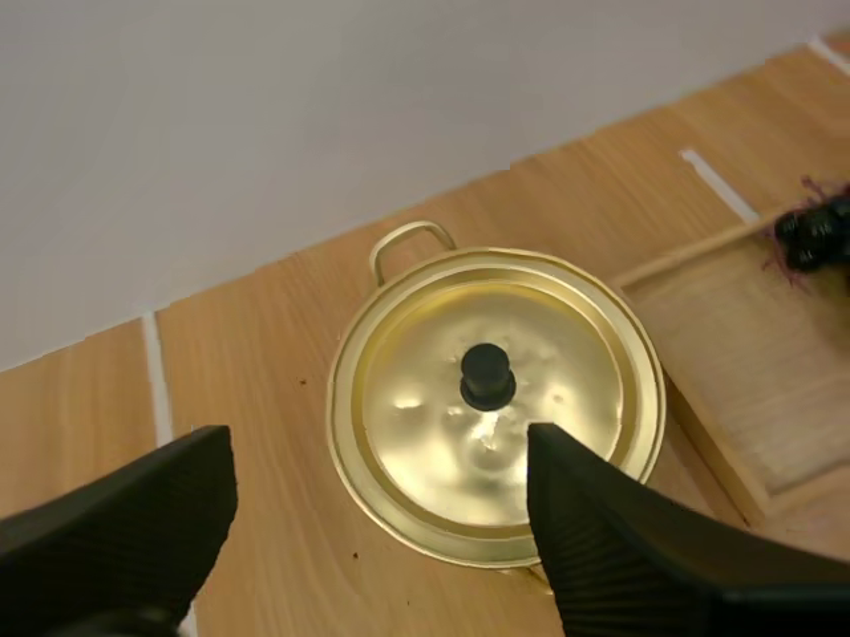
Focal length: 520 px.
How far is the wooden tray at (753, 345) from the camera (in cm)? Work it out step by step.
Real size ~ 16.4 cm
Opposite edges: (711, 239), (824, 495)
Apparent size = sqrt((824 - 711)**2 + (495 - 239)**2) = 280 px
Depth = focal length * real size / apparent size = 520 * 16.4 / 280 = 30.5 cm
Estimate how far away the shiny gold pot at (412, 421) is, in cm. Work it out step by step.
Real size ~ 16.7 cm
Opposite edges: (338, 355), (654, 460)
Apparent size = sqrt((654 - 338)**2 + (460 - 355)**2) = 333 px
Depth = focal length * real size / apparent size = 520 * 16.7 / 333 = 26.1 cm
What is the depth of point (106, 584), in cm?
7.5
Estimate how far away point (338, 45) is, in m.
0.300
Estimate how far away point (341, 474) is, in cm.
25.0
